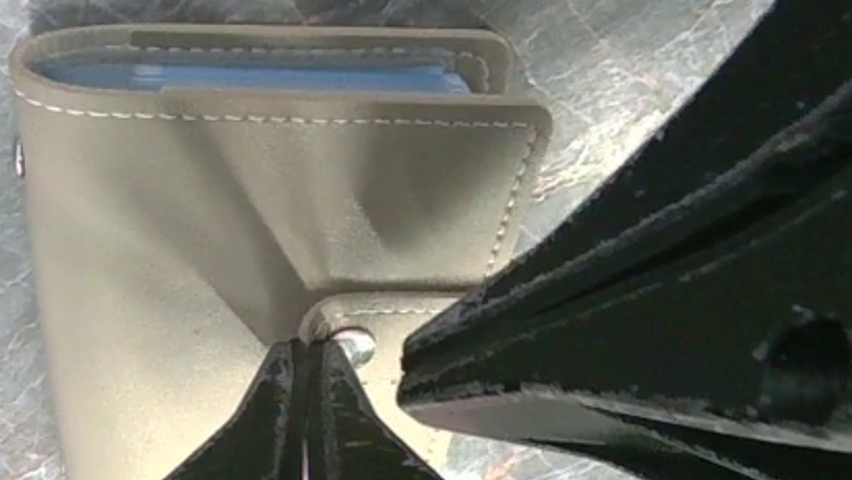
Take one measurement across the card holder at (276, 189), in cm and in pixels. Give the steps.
Real size ≈ 7.4 cm
Edge pixels: (36, 277), (516, 228)
Size in pixels = √((516 - 36)² + (277 - 228)²) = 482 px
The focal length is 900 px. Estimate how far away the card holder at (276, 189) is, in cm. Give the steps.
Distance = focal length × real size / size in pixels = 900 × 7.4 / 482 = 13.8 cm
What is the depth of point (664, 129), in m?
0.09
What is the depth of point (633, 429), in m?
0.10
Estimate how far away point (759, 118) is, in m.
0.07
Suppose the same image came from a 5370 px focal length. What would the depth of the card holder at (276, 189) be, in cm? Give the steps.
Distance = focal length × real size / size in pixels = 5370 × 7.4 / 482 = 82.4 cm
